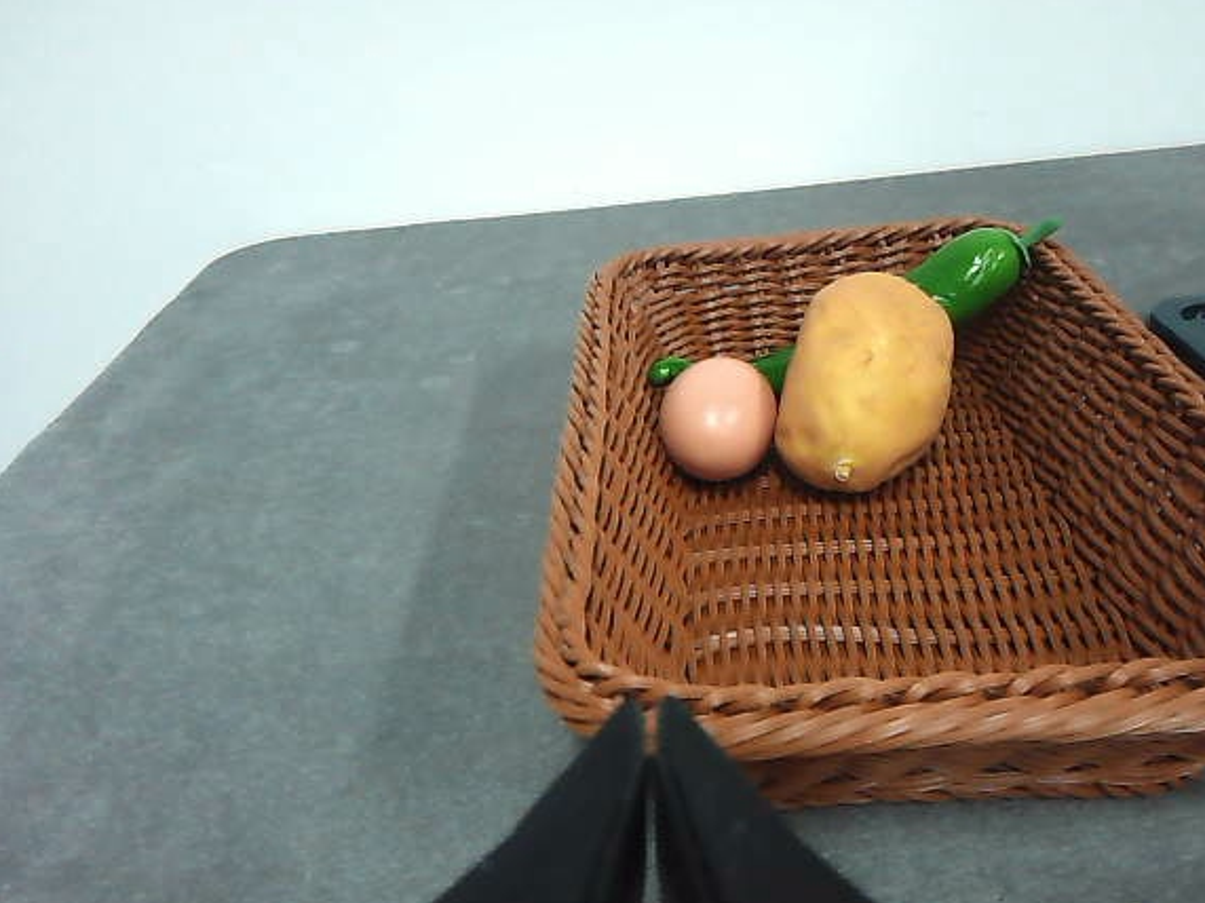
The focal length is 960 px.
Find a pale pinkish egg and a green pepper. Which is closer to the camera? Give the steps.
Pale pinkish egg: at (718, 418), depth: about 33.7 cm
Green pepper: at (971, 271), depth: about 38.9 cm
Depths: 33.7 < 38.9
Closer: pale pinkish egg
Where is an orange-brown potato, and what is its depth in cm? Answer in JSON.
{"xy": [866, 378], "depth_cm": 31.1}
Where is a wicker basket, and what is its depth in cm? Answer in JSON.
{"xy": [636, 602], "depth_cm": 27.1}
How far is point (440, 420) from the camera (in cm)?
45.2
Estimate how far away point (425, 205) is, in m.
0.705
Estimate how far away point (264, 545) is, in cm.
37.6
